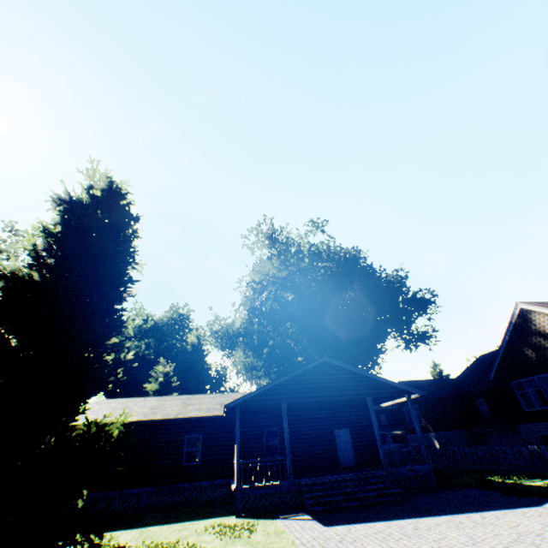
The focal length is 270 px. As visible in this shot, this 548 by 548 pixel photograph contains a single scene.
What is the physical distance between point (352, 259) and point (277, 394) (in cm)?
2786

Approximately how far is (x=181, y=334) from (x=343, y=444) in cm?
6458

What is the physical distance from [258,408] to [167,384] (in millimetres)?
30534

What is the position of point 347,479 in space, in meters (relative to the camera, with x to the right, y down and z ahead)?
(3.60, 10.12, 13.46)

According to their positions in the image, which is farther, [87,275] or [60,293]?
[87,275]

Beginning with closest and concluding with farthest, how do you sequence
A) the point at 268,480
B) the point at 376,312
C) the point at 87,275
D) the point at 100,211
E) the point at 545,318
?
the point at 87,275
the point at 100,211
the point at 268,480
the point at 545,318
the point at 376,312

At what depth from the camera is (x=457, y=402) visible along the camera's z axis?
31.1 metres

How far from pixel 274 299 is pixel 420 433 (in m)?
18.3

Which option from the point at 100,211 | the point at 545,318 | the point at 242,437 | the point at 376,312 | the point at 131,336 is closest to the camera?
the point at 100,211

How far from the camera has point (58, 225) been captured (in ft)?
33.0

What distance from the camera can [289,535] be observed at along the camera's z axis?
9.03m

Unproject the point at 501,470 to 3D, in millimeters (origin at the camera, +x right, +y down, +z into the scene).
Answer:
(16127, 13940, 19438)

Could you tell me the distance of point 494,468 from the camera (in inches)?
783

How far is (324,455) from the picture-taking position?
59.5 ft

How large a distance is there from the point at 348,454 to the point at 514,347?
50.3ft

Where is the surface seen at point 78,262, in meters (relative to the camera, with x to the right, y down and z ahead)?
(-6.66, -0.39, 9.32)

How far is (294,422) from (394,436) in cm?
4149

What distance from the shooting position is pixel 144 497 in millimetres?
15539

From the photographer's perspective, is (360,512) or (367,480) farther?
(367,480)

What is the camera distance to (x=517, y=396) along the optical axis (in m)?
20.9

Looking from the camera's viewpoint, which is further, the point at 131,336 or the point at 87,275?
the point at 131,336

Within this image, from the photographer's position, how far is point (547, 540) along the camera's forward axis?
682 centimetres

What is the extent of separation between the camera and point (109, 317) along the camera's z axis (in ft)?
31.0
